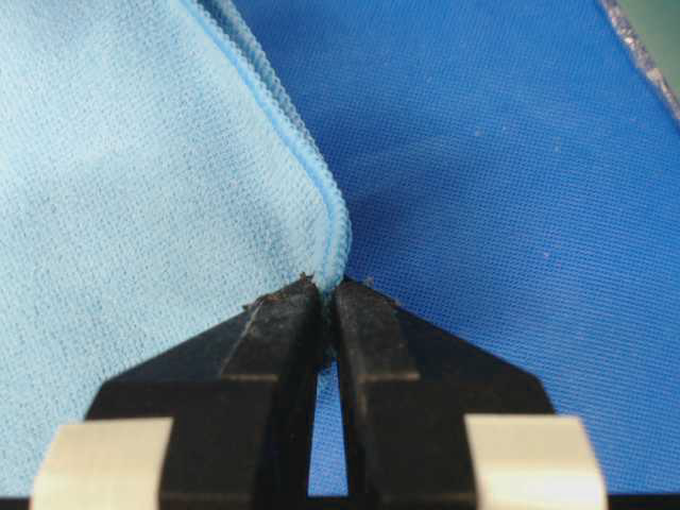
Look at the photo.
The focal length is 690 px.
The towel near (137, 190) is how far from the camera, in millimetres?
About 190 mm from the camera.
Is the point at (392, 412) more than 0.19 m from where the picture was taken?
no
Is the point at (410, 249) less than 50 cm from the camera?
yes
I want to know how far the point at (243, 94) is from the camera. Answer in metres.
Around 0.185 m.
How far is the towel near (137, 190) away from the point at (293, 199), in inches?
It's about 1.8 in.
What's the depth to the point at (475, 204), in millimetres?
I'd say 213 mm.
